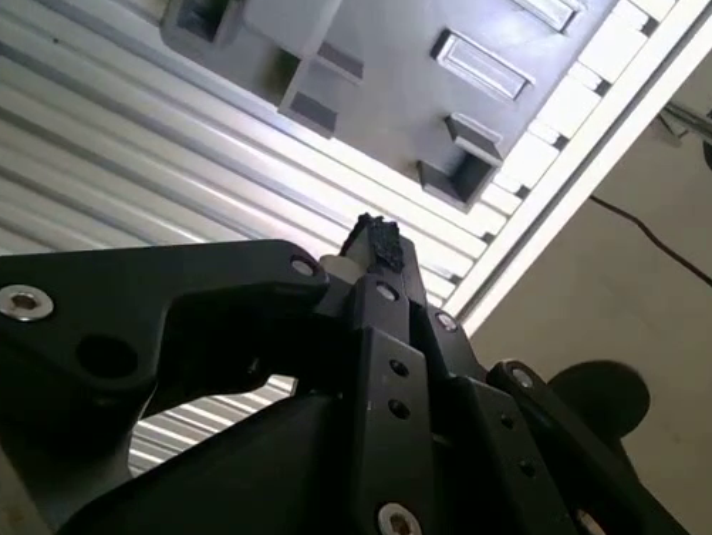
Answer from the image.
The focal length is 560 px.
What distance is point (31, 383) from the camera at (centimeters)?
6.4

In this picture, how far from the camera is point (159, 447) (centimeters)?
50.1

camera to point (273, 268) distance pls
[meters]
0.103

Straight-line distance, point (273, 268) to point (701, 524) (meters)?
2.296

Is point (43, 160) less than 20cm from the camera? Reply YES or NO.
NO

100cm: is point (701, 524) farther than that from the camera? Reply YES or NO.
YES

